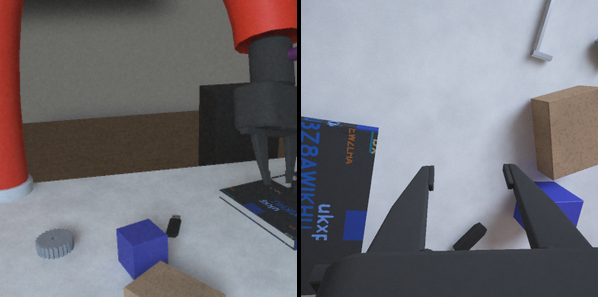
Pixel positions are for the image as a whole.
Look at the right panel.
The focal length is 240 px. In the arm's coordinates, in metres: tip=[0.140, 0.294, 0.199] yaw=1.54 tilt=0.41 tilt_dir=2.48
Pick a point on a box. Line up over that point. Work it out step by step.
Box: at (567, 131)
Spot straight below the gripper: (430, 124)
Error right in the picture ≈ 0.124 m
Error up in the picture ≈ -0.010 m
Picture right, in the arm's axes = (cos(yaw), sin(yaw)) = (cos(1.54), sin(1.54)) = (0.031, 1.000)
Picture up, in the arm's axes = (-sin(yaw), cos(yaw)) = (-1.000, 0.031)
Move = error right · picture right + error up · picture up = 0.124 · (0.031, 1.000) + (-0.010) · (-1.000, 0.031) = (0.014, 0.124) m
Goal = tip + move = (0.140, 0.294) + (0.014, 0.124) = (0.154, 0.418) m
Distance to move = √(0.014² + 0.124²) = 0.125 m
Lined up already (within 0.02 m)? 0.125 ≥ 0.02, so no
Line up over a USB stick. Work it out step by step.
USB stick: at (470, 238)
Spot straight below the gripper: (430, 124)
Error right in the picture ≈ 0.036 m
Error up in the picture ≈ -0.126 m
Picture right, in the arm's axes = (cos(yaw), sin(yaw)) = (cos(1.54), sin(1.54)) = (0.031, 1.000)
Picture up, in the arm's axes = (-sin(yaw), cos(yaw)) = (-1.000, 0.031)
Move = error right · picture right + error up · picture up = 0.036 · (0.031, 1.000) + (-0.126) · (-1.000, 0.031) = (0.127, 0.032) m
Goal = tip + move = (0.140, 0.294) + (0.127, 0.032) = (0.267, 0.326) m
Distance to move = √(0.127² + 0.032²) = 0.131 m
Lined up already (within 0.02 m)? 0.131 ≥ 0.02, so no
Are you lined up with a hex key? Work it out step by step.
Hex key: at (542, 30)
Spot straight below the gripper: (430, 124)
Error right in the picture ≈ 0.104 m
Error up in the picture ≈ 0.079 m
Picture right, in the arm's axes = (cos(yaw), sin(yaw)) = (cos(1.54), sin(1.54)) = (0.031, 1.000)
Picture up, in the arm's axes = (-sin(yaw), cos(yaw)) = (-1.000, 0.031)
Move = error right · picture right + error up · picture up = 0.104 · (0.031, 1.000) + 0.079 · (-1.000, 0.031) = (-0.076, 0.106) m
Goal = tip + move = (0.140, 0.294) + (-0.076, 0.106) = (0.064, 0.400) m
Distance to move = √((-0.076)² + 0.106²) = 0.130 m
Lined up (within 0.02 m)? 0.130 ≥ 0.02, so no
